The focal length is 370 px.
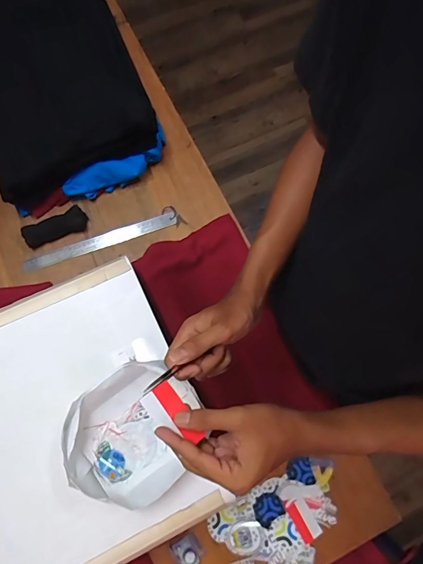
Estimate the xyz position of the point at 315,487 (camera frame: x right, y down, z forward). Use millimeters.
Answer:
(185, 364, 660)

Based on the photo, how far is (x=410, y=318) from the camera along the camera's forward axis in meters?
0.426

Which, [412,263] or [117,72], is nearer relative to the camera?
[412,263]

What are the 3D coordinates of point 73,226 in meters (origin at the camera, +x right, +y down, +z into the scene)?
(-0.285, -0.115, 0.768)

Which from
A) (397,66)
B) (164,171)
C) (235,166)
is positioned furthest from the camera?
(235,166)

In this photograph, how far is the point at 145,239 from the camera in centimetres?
78.0

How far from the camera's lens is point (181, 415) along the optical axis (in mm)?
376

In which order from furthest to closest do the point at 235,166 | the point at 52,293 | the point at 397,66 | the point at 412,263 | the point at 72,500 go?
1. the point at 235,166
2. the point at 52,293
3. the point at 72,500
4. the point at 412,263
5. the point at 397,66

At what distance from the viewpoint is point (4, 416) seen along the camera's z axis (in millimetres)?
543

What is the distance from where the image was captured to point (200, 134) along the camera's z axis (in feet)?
5.704

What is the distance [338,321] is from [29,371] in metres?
0.449

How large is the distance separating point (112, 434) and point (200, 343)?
235 mm

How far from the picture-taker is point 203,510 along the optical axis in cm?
51.4

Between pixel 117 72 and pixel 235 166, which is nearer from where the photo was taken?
pixel 117 72

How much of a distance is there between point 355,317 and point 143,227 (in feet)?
1.596

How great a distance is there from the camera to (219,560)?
24.74 inches

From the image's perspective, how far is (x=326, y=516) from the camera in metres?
0.649

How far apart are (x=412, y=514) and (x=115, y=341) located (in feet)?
4.446

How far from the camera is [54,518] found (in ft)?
1.679

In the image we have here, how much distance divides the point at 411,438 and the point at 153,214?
0.611 meters

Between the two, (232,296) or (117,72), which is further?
(117,72)

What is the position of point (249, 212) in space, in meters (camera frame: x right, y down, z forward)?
(0.167, -0.302, 1.630)

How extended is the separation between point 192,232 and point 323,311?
396 mm
